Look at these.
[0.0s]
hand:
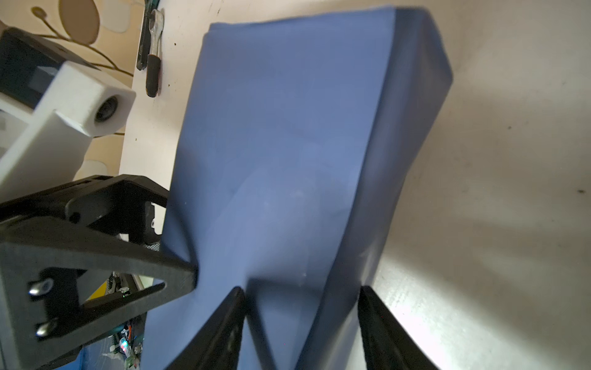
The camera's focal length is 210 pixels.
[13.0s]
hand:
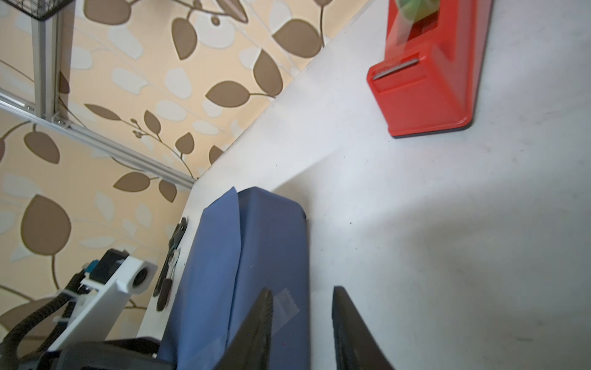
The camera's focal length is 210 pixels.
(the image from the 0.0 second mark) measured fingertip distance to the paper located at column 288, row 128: 0.071m
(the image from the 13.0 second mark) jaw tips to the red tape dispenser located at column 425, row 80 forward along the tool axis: 0.081m
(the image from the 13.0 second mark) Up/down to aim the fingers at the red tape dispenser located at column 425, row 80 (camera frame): Up
